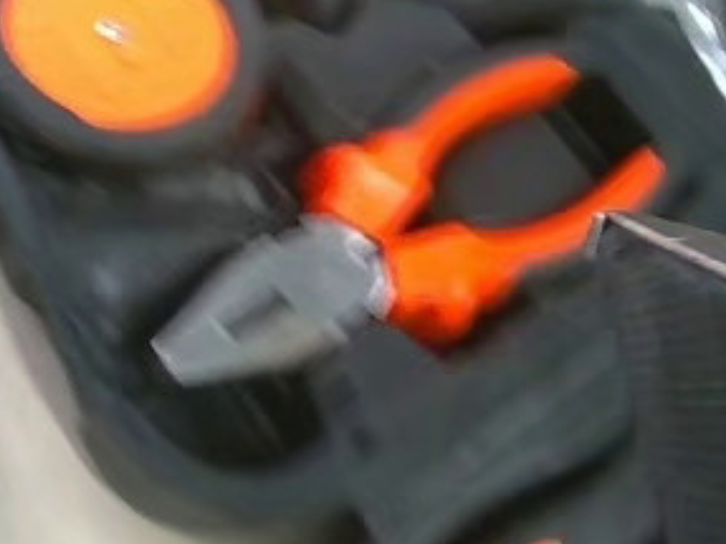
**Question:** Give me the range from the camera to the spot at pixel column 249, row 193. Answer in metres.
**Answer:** 0.18 metres

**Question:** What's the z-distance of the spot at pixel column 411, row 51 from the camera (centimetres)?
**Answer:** 21 centimetres

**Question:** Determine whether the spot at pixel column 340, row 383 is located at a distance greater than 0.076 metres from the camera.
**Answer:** yes

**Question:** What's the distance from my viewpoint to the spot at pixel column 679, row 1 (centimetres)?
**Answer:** 26 centimetres

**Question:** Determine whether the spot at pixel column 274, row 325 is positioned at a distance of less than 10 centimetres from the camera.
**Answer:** no

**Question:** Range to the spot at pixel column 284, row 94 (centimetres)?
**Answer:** 19 centimetres

